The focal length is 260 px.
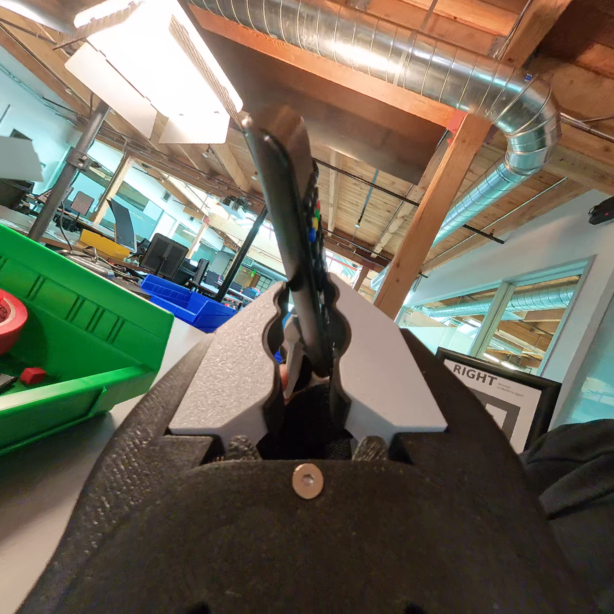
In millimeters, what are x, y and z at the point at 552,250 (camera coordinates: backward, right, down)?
(-2353, 2244, -518)

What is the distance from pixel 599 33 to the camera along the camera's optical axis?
1583 mm

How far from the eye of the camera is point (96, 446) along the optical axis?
196 millimetres

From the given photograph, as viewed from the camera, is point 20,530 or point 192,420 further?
point 20,530

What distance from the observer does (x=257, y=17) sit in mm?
1677

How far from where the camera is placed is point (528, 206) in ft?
9.559

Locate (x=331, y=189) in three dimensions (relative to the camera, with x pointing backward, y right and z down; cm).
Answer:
(-427.8, 40.6, -195.7)

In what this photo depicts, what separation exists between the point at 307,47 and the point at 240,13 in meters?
0.493

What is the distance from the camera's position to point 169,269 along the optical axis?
2.105m

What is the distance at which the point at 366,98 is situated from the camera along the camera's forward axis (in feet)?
7.235

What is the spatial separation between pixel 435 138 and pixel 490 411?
2.413 metres

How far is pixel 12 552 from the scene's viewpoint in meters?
0.120

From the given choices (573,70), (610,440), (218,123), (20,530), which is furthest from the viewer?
(573,70)

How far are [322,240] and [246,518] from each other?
0.340ft

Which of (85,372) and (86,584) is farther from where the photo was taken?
(85,372)

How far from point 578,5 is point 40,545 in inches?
116.24

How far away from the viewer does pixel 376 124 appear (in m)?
2.291
